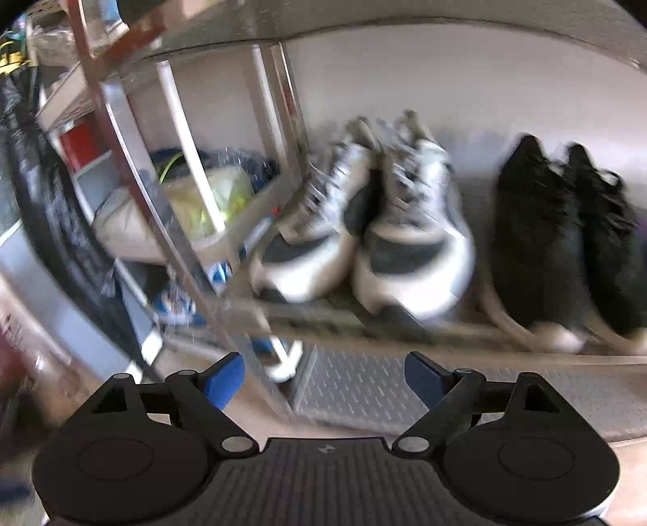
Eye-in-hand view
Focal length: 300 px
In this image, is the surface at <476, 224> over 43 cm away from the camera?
No.

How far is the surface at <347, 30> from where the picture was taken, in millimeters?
268 mm.

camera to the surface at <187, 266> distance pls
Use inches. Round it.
10 in.

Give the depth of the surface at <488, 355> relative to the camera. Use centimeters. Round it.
17 cm.

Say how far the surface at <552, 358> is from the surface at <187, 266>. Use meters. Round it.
0.29 m.

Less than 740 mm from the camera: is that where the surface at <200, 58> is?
Yes.

